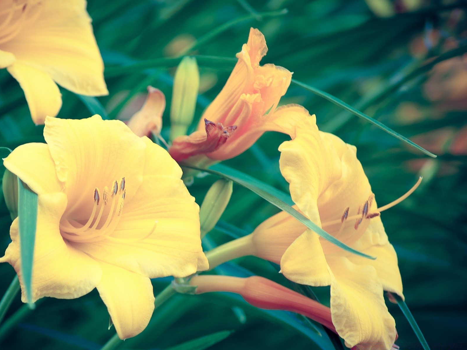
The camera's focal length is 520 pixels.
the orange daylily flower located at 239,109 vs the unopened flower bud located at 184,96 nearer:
orange daylily flower
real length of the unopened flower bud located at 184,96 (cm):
3
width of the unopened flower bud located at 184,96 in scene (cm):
1
